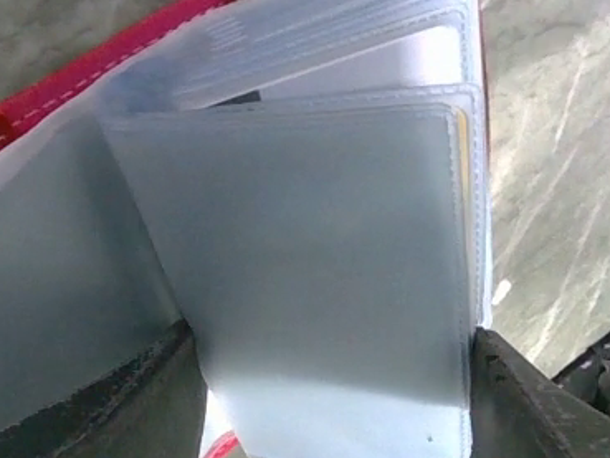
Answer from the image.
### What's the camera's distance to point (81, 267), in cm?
Approximately 12.8 cm.

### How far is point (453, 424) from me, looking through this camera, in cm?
Approximately 14.4 cm.

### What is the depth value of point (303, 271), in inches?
Approximately 4.8 in.

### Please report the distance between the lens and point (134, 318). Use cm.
I'd say 13.7 cm.

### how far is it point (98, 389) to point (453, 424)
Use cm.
About 7.3 cm, straight-line.

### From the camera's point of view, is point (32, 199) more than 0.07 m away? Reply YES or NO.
YES

